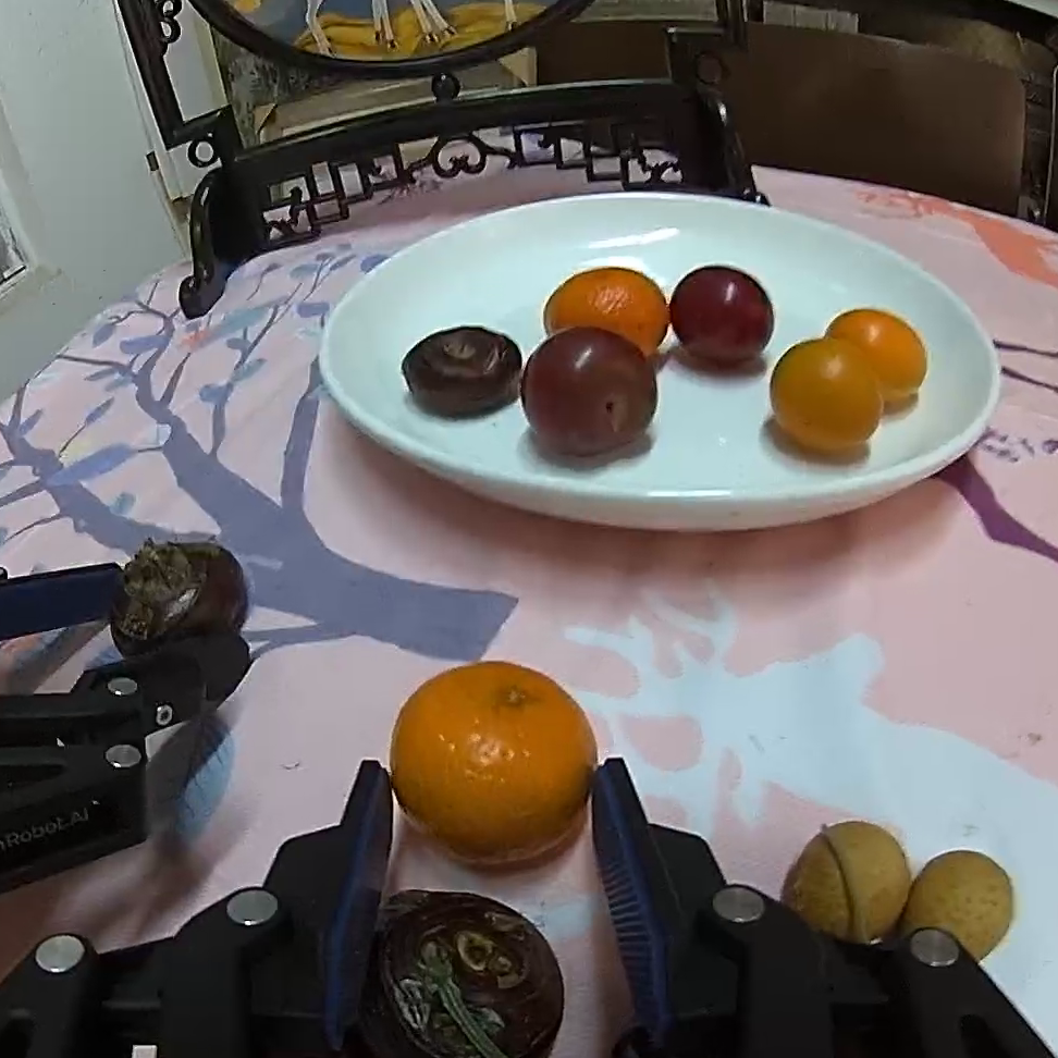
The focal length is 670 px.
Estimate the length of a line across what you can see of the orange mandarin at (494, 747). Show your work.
Actual span ≈ 4.0 cm
Edge pixels: (468, 863), (514, 663)
Span in the image = √((514 - 468)² + (863 - 663)²) = 205 px
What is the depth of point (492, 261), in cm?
29.4
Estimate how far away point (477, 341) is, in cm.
21.9
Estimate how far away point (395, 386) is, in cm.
23.5
